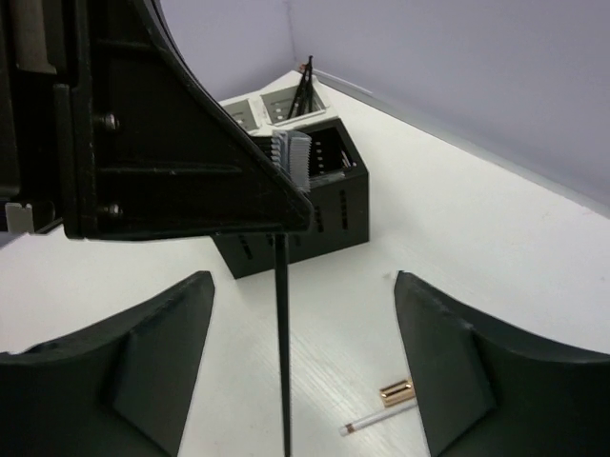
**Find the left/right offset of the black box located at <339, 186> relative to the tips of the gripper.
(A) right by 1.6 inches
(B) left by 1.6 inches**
A

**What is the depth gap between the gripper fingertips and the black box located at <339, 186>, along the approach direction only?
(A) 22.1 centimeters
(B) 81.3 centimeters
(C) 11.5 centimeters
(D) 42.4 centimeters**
A

